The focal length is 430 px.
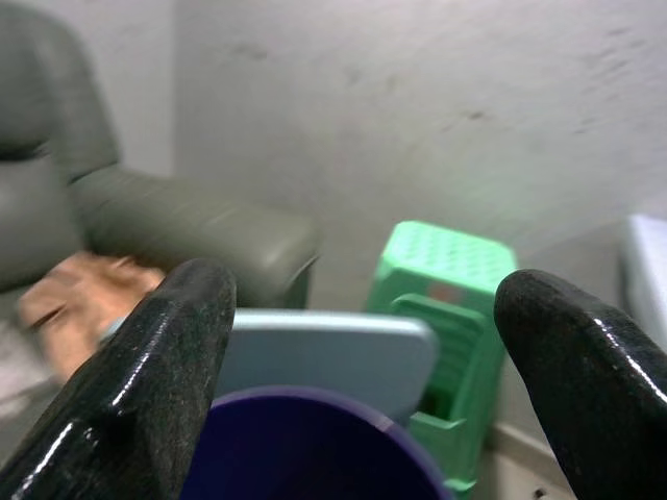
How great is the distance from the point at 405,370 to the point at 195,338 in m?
0.481

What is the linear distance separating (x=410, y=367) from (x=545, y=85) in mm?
703

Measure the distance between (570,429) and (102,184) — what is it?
1045mm

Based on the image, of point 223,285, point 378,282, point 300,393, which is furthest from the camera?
point 378,282

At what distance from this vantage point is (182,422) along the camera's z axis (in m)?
0.071

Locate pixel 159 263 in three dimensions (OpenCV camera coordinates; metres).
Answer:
(-0.357, 0.022, 0.843)

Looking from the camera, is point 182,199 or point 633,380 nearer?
point 633,380

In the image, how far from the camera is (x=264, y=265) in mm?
805

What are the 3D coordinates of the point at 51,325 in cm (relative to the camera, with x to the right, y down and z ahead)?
(-48.4, 12.3, 70.5)

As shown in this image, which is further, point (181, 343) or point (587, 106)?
point (587, 106)

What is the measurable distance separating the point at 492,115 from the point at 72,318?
93.5 centimetres

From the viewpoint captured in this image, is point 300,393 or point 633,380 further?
point 300,393

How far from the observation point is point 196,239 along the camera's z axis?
0.833 m

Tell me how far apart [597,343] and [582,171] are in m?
0.969

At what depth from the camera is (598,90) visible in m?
0.847

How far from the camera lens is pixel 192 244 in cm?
83.0

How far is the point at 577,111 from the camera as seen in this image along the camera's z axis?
0.869 m

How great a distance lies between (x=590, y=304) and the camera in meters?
0.076

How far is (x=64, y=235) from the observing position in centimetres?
86.2

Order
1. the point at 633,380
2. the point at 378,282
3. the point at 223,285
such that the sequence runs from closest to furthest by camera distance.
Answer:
the point at 633,380
the point at 223,285
the point at 378,282

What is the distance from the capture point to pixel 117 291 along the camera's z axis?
788 millimetres

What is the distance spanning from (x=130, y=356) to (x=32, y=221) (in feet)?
3.118

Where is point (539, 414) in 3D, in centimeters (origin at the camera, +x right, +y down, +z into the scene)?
(4.0, 3.2, 8.4)
